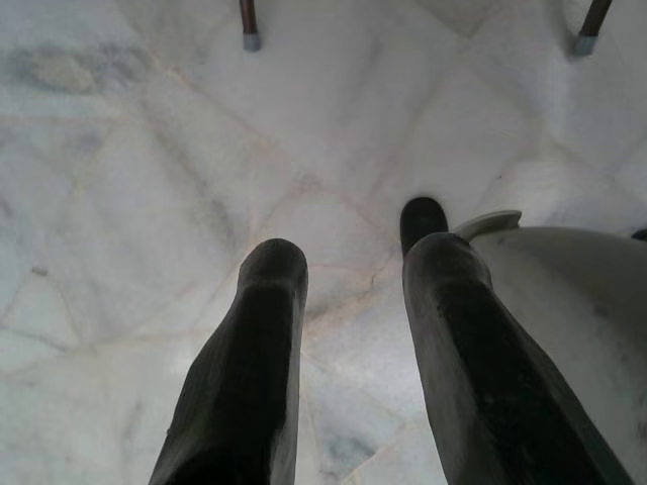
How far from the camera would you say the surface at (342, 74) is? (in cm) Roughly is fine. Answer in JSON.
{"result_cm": 59}
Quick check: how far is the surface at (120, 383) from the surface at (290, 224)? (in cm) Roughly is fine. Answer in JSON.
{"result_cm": 40}
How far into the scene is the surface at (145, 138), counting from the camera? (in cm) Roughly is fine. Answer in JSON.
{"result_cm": 63}
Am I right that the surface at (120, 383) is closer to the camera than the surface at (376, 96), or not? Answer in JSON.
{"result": false}
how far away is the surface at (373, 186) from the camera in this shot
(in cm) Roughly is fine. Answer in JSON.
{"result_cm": 59}
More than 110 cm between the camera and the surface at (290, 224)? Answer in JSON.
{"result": false}
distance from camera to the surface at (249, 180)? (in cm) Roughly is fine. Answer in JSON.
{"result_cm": 61}
